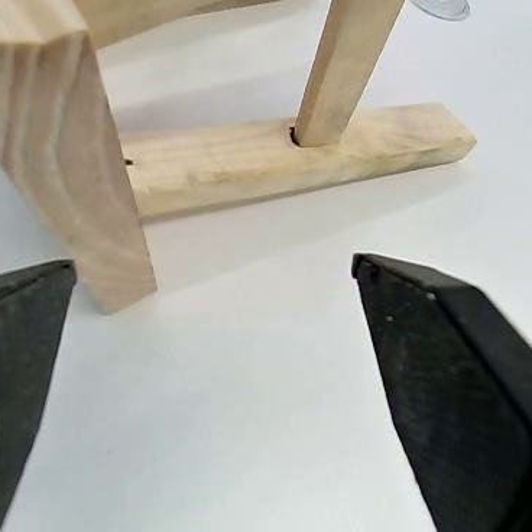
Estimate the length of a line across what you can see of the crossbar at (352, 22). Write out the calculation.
Actual size ~ 2.6 cm
Endpoints: (328, 12), (386, 38)
Size in pixels = sqrt((386 - 328)**2 + (38 - 12)**2) = 64 px
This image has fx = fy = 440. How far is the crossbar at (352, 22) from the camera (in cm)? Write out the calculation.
Depth = focal length * actual size / size in pixels = 440 * 2.6 / 64 = 17.9 cm
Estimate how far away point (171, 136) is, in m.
0.212
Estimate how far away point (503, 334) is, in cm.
6.3
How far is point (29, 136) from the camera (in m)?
0.090
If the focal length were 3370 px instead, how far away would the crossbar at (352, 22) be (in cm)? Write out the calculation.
Depth = focal length * actual size / size in pixels = 3370 * 2.6 / 64 = 136.9 cm
